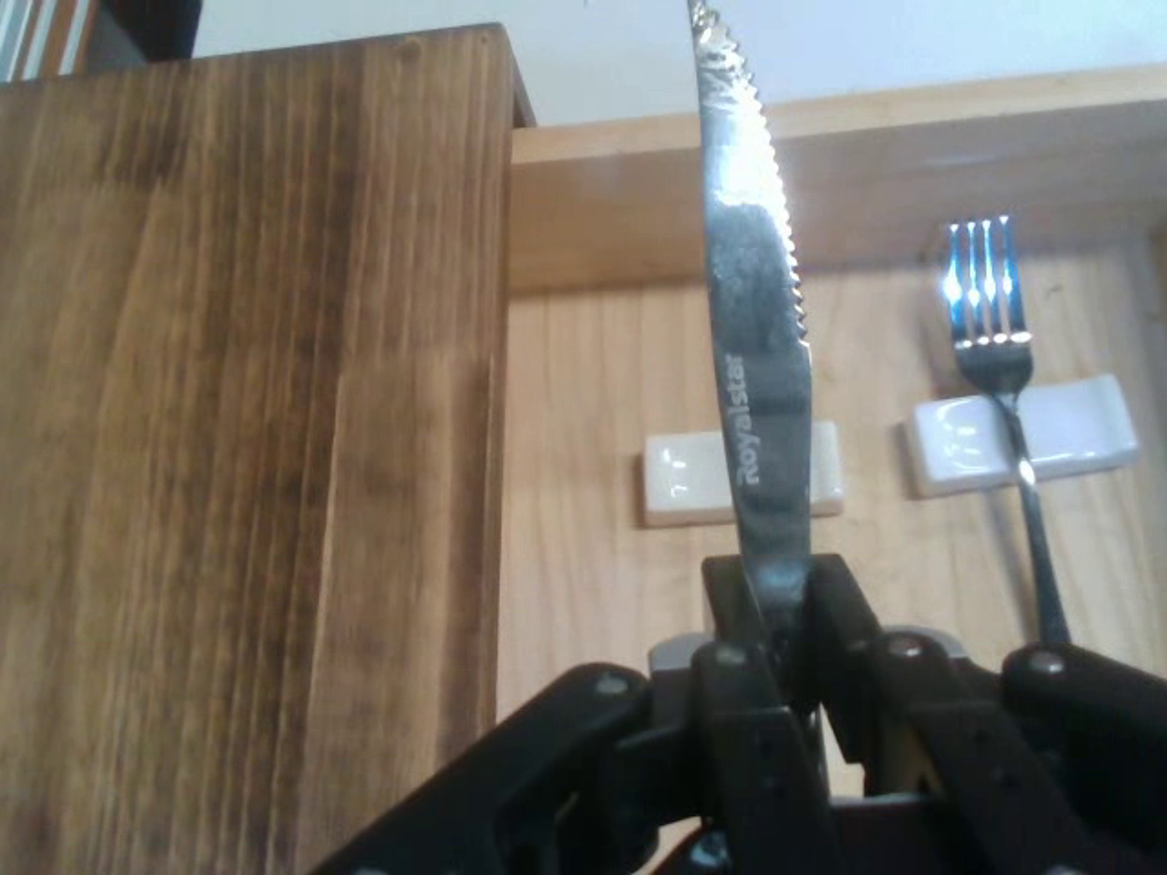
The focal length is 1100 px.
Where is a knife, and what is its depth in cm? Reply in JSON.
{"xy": [752, 268], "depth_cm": 16.5}
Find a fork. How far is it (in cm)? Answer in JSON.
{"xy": [981, 287], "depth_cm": 41.2}
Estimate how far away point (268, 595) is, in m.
0.319
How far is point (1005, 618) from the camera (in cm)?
39.2
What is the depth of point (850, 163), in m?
0.388
